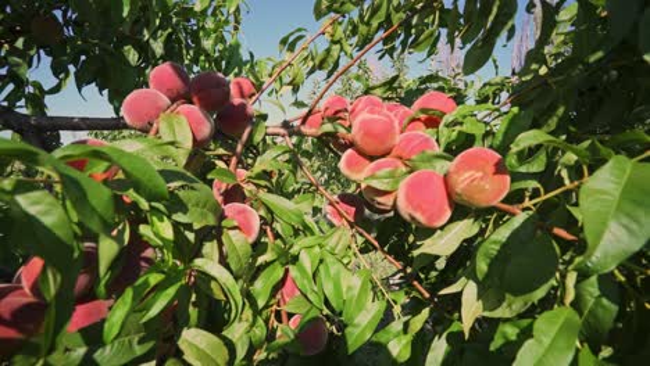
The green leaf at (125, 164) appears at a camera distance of 0.513 meters.
